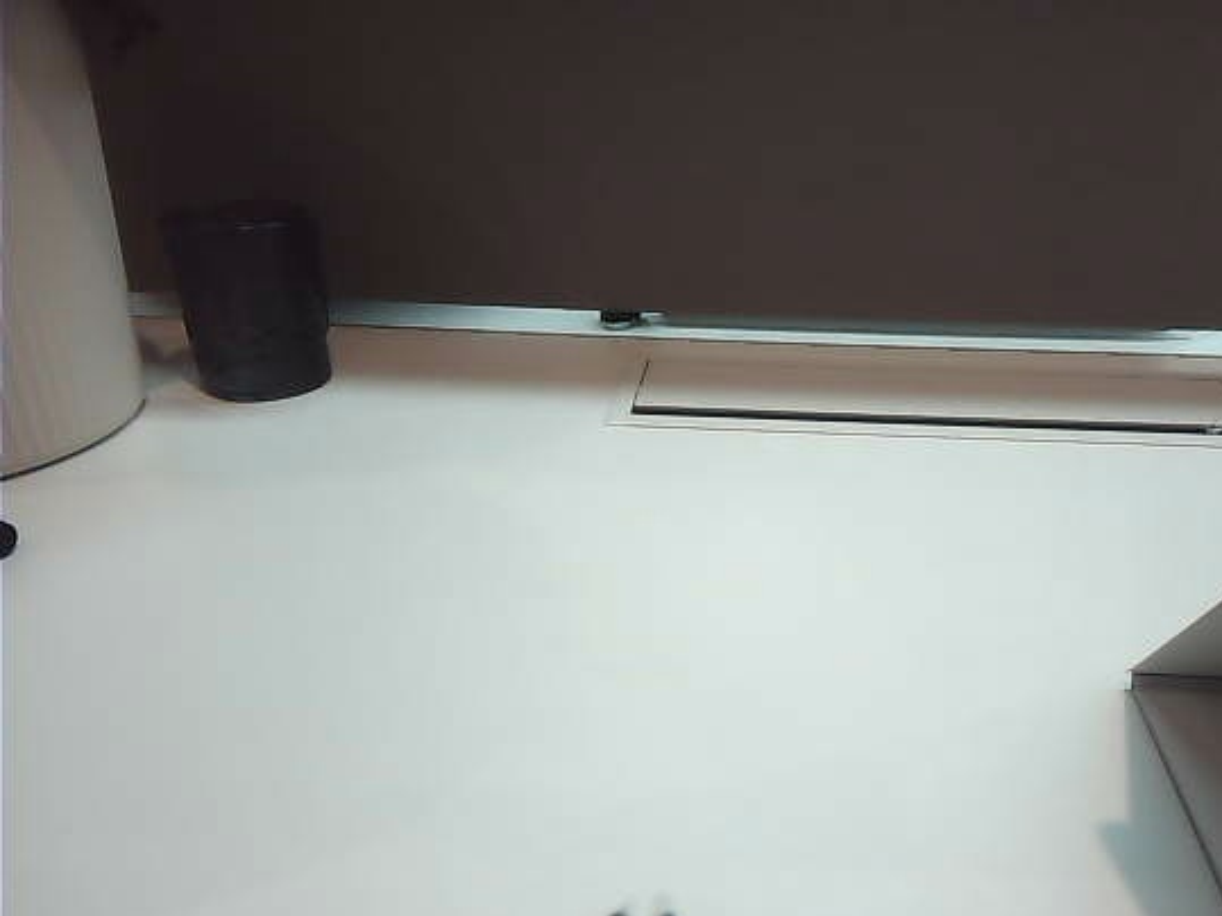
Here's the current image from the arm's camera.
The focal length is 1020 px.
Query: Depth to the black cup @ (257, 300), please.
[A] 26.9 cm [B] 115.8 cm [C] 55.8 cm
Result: C
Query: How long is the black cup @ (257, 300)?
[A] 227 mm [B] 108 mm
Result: B
